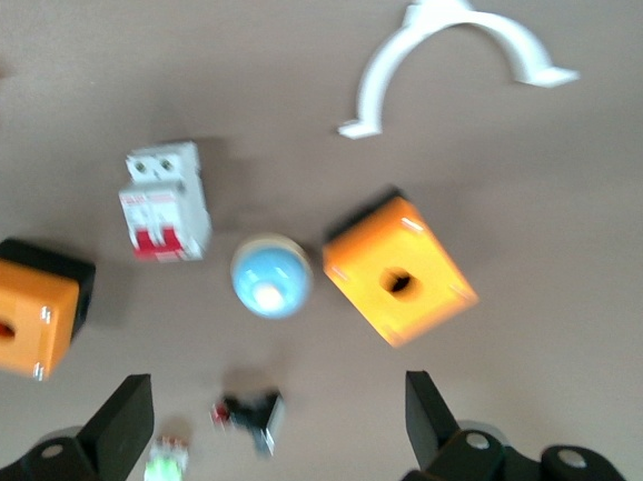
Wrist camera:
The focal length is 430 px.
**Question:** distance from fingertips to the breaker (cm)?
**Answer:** 15.4 centimeters

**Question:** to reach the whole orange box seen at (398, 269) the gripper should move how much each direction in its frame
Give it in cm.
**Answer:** Right by 7.4 centimeters, then up by 1.3 centimeters, then forward by 13.2 centimeters

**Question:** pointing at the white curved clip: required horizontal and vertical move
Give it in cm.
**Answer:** Right by 9.7 centimeters, then up by 18.1 centimeters

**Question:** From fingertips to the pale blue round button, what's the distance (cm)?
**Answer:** 16.6 centimeters

